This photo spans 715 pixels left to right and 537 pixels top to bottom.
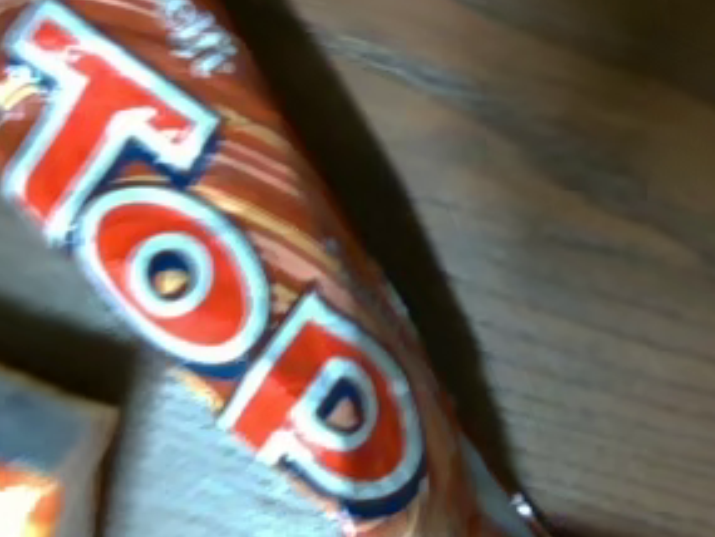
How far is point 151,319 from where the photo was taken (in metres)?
0.122

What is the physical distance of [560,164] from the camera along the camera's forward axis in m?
0.129

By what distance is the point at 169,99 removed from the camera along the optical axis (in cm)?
11.9

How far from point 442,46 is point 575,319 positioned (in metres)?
0.049

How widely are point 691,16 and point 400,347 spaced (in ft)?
0.209

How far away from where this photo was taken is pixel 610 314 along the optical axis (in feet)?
0.443

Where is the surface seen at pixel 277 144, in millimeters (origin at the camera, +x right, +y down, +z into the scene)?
(-12, -18, 121)

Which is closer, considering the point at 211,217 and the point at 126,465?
the point at 211,217

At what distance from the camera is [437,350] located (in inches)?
5.59

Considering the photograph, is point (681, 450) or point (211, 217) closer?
point (211, 217)

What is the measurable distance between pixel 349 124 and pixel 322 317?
0.033m

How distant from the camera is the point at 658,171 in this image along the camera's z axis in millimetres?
127

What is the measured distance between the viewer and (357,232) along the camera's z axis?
138 millimetres

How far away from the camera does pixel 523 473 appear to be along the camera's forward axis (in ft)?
0.480

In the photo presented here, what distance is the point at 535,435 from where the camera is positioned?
0.471ft

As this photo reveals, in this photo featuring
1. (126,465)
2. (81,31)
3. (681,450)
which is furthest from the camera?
(126,465)

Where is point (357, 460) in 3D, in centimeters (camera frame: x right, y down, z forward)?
(0.0, 2.9, 12.0)

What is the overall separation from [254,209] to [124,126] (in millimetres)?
23

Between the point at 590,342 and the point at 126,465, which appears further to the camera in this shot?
the point at 126,465

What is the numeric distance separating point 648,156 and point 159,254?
75 millimetres

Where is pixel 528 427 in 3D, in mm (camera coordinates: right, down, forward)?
(30, 28, 143)

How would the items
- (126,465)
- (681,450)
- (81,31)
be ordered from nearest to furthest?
1. (81,31)
2. (681,450)
3. (126,465)

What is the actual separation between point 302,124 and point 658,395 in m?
0.075
